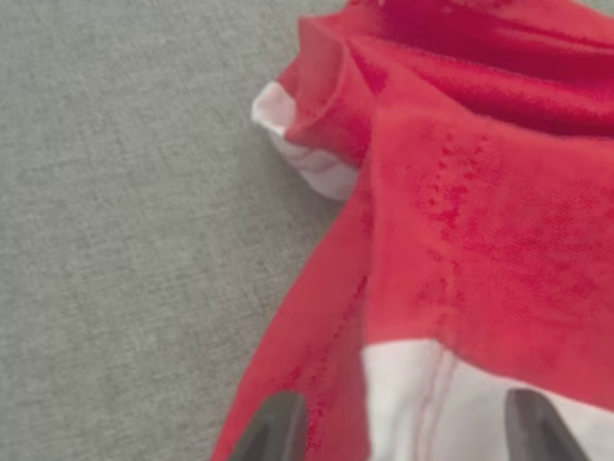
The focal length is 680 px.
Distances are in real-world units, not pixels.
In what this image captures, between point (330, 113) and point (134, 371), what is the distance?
65mm

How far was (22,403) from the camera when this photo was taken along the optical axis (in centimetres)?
13.8

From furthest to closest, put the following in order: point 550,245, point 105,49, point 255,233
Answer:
1. point 105,49
2. point 255,233
3. point 550,245

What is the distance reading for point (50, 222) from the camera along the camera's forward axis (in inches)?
6.57

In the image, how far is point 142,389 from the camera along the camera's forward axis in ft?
0.459

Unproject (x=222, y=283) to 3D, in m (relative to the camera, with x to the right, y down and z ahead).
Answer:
(-0.018, 0.012, 0.156)

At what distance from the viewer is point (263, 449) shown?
9.1 centimetres

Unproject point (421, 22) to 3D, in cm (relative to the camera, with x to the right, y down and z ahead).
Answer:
(2.8, -4.9, 17.2)

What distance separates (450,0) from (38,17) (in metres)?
0.120

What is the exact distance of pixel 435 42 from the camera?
17.3 centimetres

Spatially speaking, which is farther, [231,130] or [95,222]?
[231,130]

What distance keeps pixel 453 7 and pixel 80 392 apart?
11.8cm

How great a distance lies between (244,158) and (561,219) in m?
0.088

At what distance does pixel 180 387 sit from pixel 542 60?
0.111m

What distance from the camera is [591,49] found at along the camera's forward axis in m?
0.160

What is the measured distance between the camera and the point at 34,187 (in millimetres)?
174

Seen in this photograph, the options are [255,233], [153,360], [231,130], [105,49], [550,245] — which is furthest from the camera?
[105,49]

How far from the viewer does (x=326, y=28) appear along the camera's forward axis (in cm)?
16.3

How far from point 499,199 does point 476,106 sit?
5.0cm

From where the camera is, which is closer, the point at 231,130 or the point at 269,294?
the point at 269,294

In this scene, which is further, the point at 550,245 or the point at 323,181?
the point at 323,181

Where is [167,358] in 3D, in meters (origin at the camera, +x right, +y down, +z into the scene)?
(-0.028, 0.026, 0.144)

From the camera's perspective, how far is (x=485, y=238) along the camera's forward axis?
0.399 ft
